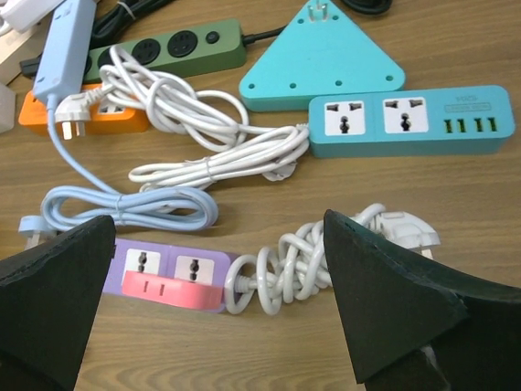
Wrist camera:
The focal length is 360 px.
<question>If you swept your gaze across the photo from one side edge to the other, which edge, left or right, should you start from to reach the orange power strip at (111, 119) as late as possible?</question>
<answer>right</answer>
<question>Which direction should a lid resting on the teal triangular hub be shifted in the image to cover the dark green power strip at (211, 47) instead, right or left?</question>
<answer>left</answer>
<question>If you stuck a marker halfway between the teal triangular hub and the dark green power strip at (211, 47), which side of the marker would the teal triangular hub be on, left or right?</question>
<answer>right</answer>
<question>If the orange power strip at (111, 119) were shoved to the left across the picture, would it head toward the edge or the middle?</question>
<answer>the edge</answer>
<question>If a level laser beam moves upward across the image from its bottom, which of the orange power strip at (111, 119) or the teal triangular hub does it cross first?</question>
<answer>the orange power strip</answer>
